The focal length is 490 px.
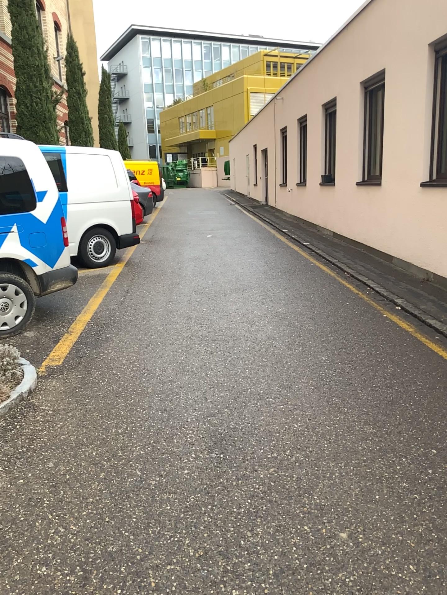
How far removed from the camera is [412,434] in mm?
2891

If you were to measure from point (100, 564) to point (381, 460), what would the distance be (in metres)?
1.51

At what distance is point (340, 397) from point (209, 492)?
132 centimetres

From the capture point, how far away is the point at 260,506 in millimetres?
2293

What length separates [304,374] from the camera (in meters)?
3.76

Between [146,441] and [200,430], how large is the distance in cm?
33

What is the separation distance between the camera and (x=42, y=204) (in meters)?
4.91

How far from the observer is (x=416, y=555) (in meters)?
2.01

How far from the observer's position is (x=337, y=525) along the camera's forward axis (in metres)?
2.17

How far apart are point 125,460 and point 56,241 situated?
294 cm

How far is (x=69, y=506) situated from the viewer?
231cm

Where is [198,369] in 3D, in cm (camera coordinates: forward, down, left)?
(383, 61, 19)

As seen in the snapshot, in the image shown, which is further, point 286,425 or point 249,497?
point 286,425

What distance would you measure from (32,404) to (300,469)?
182cm

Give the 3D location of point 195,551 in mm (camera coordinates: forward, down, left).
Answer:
(2039, 1074, 111)

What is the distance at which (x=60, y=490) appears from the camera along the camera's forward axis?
2428 millimetres

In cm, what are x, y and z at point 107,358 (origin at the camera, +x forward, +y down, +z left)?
(408, 55, 95)

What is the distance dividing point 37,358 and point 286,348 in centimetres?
209

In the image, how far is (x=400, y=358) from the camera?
406 cm
